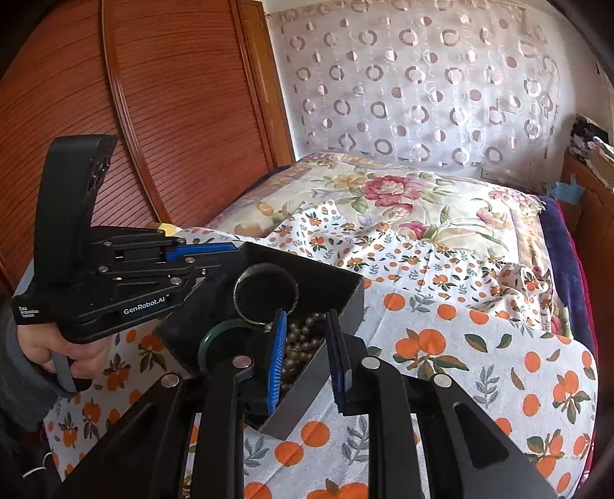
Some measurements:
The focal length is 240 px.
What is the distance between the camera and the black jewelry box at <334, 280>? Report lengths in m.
around 0.184 metres
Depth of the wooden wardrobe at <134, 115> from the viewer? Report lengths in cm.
around 57.9 centimetres
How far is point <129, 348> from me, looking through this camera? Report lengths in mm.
around 220 millimetres
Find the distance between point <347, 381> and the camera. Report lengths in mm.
around 72 millimetres
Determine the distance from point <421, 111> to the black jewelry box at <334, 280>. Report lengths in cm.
around 185.5 centimetres
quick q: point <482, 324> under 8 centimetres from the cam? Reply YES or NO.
NO
